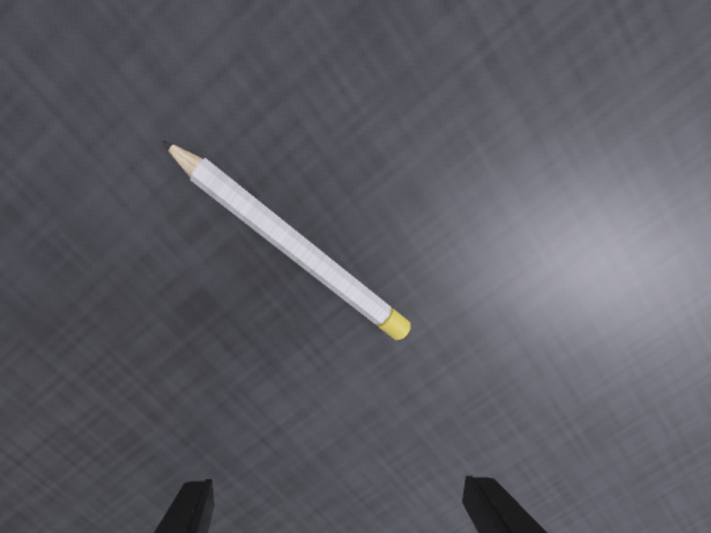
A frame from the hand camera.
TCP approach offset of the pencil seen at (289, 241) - 5.7 centimetres
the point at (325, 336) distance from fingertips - 6.8 centimetres
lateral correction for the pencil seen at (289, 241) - left
